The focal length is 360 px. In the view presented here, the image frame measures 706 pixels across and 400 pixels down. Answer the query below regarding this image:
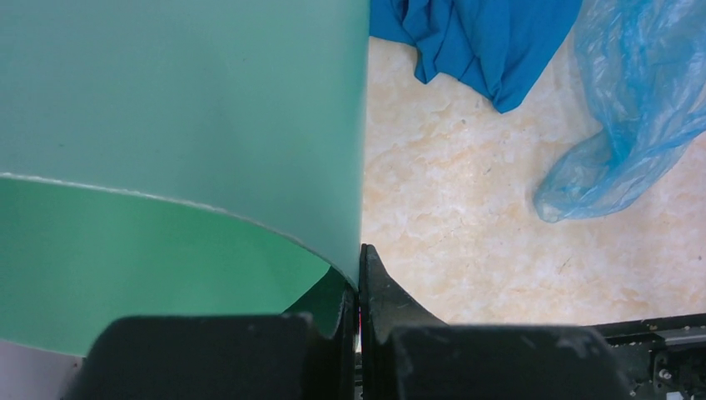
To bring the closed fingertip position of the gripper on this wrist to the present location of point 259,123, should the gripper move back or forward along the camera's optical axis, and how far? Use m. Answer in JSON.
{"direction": "back", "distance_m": 0.067}

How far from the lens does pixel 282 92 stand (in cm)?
8.8

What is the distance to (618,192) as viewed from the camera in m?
0.383

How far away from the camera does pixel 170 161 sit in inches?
2.67

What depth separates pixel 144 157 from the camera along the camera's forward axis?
6.6cm

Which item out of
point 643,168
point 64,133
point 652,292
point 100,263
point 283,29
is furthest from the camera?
point 652,292

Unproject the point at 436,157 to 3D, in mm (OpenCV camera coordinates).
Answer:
(94, -52, 437)

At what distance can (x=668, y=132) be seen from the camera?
1.168 feet

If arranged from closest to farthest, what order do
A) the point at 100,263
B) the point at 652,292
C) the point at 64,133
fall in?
the point at 64,133
the point at 100,263
the point at 652,292

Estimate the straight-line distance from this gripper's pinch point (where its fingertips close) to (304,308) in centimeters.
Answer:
6.7

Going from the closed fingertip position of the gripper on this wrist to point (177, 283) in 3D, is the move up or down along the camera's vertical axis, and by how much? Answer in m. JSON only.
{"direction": "down", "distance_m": 0.021}

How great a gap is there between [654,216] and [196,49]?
0.590 metres

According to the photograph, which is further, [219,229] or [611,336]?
[611,336]

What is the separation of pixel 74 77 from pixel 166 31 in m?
0.020

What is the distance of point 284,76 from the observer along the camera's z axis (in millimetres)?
89

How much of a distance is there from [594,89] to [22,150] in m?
0.469

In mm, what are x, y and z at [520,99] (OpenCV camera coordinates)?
(188, -116, 415)

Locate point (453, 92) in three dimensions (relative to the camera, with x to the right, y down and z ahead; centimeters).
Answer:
(11.1, -12.7, 42.3)

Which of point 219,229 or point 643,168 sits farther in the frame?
point 643,168

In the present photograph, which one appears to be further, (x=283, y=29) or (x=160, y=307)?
(x=160, y=307)

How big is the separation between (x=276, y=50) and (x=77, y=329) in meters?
0.151

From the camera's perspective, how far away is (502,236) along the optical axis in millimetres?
465

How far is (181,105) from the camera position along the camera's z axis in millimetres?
72

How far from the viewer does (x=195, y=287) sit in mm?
173

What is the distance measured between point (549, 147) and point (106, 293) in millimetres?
464

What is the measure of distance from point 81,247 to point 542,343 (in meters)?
0.190

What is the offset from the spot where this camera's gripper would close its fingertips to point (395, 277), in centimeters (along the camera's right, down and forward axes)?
(4.8, 8.0, 31.6)
